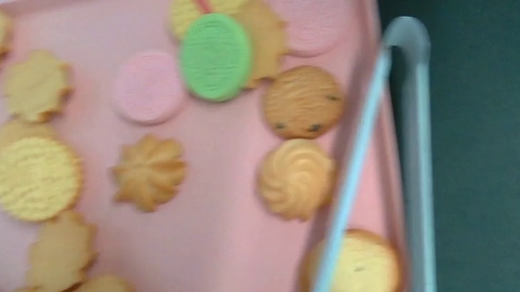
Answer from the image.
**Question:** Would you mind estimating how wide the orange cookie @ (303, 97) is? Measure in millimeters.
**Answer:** 42 mm

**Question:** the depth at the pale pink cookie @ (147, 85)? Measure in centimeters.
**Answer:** 22.7 cm

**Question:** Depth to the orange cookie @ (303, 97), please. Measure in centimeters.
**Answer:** 20.9 cm

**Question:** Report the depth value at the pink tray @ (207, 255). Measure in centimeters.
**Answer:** 20.9 cm

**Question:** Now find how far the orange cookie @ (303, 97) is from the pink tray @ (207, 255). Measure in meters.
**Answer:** 0.095 m

